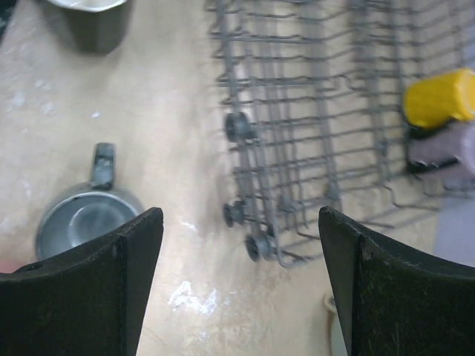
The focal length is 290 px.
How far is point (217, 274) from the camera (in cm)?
36.6
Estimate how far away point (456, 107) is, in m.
0.438
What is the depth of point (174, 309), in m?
0.343
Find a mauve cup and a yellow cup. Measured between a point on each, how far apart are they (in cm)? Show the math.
Mauve cup: pixel (453, 144), depth ≈ 44.5 cm
Yellow cup: pixel (442, 96), depth ≈ 44.8 cm
Difference in the image plane ≈ 7.6 cm
Depth difference = 44.8 - 44.5 = 0.3 cm
Total distance = √(difference in the image plane² + depth difference²) = √(7.6² + 0.3²) = 7.6 cm
